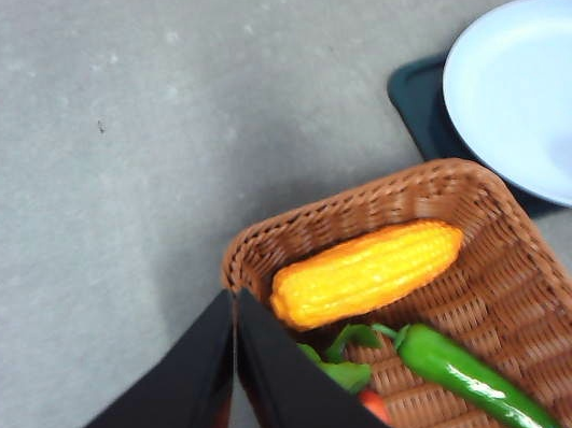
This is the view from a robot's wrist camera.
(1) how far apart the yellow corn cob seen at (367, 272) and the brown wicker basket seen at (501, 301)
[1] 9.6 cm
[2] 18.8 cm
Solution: [1] 9.6 cm
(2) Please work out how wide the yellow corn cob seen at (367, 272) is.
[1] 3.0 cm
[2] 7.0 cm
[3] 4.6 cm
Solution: [3] 4.6 cm
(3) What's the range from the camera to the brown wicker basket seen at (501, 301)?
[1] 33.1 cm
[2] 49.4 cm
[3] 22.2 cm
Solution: [1] 33.1 cm
